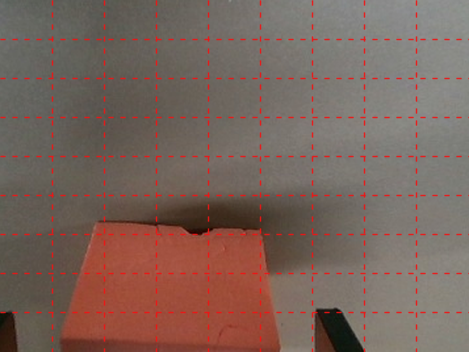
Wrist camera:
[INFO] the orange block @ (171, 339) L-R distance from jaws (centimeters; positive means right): 0.3
